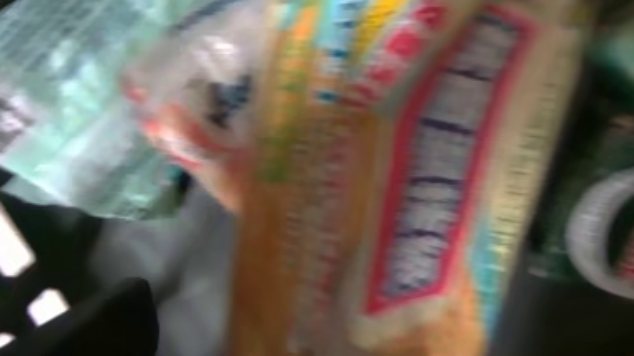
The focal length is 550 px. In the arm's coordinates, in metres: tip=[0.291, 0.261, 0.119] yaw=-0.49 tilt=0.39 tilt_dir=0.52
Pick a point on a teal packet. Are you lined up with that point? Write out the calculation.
Teal packet: at (15, 91)
Where the gripper would land: (333, 177)
Gap right in the image ≈ -0.081 m
Gap up in the image ≈ 0.034 m
Image right, in the arm's axes = (cos(yaw), sin(yaw)) = (cos(-0.49), sin(-0.49)) = (0.882, -0.471)
Image up, in the arm's axes = (-sin(yaw), cos(yaw)) = (0.471, 0.882)
Move = gap right · image right + gap up · image up = -0.081 · (0.882, -0.471) + 0.034 · (0.471, 0.882) = (-0.055, 0.068) m
New position = tip + move = (0.291, 0.261) + (-0.055, 0.068) = (0.236, 0.329) m
Length of the move = √((-0.055)² + 0.068²) = 0.087 m
Lined up (within 0.02 m)? 0.087 ≥ 0.02, so no
